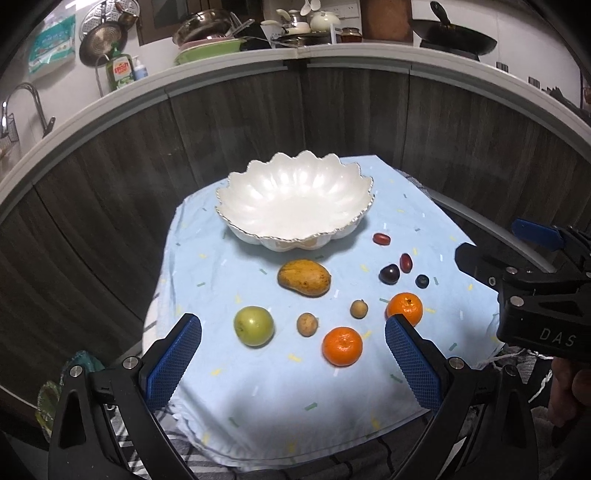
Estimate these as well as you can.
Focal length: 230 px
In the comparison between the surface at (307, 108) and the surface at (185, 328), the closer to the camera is the surface at (185, 328).
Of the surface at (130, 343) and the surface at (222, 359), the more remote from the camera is the surface at (130, 343).
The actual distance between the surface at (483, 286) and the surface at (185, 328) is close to 15.5 inches.
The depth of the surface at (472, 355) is 7.9 inches.
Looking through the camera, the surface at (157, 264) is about 23.5 inches away.
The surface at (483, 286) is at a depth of 10.4 inches.
